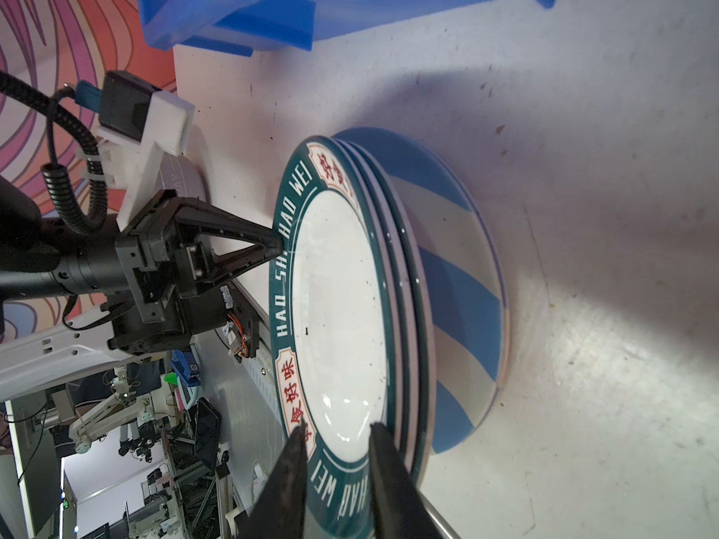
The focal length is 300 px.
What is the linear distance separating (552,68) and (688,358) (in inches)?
4.08

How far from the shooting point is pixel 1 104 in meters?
0.436

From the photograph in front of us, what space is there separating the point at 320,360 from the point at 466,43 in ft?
0.657

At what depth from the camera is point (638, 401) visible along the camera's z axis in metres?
0.118

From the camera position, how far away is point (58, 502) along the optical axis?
0.746 metres

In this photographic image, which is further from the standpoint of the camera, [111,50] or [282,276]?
[111,50]

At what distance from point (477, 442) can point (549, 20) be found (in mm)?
185

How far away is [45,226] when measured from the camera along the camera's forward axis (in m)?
0.202

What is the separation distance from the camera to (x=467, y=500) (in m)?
0.186

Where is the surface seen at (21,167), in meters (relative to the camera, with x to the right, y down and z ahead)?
(-0.576, -0.163, 0.475)

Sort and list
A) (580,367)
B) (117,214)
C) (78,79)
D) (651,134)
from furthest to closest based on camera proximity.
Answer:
1. (78,79)
2. (117,214)
3. (580,367)
4. (651,134)

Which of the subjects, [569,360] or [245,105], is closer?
[569,360]

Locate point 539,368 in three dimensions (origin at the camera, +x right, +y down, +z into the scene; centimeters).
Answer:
(8.0, 4.2, 14.2)

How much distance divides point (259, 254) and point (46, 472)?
99.7 centimetres

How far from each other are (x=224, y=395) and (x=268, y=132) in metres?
0.527

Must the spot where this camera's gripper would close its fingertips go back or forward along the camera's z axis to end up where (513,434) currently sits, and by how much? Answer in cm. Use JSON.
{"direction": "forward", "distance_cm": 6.3}

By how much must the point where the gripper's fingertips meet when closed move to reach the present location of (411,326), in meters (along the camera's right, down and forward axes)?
(0.025, -0.032, 0.009)

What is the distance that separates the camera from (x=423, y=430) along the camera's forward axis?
10.7cm

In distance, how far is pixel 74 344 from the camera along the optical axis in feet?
1.099

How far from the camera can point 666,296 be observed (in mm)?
107

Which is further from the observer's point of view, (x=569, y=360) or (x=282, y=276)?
(x=282, y=276)

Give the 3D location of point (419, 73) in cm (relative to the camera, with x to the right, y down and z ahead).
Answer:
(3.0, -9.3, 15.5)

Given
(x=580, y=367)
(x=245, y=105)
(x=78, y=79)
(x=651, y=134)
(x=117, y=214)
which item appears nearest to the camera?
(x=651, y=134)

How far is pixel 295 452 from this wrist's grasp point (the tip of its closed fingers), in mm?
20

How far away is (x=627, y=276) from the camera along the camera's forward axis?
0.114 m

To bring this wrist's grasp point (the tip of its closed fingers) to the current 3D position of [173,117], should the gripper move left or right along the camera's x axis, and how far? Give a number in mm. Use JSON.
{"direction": "left", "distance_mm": 110}

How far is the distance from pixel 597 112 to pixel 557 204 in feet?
0.101
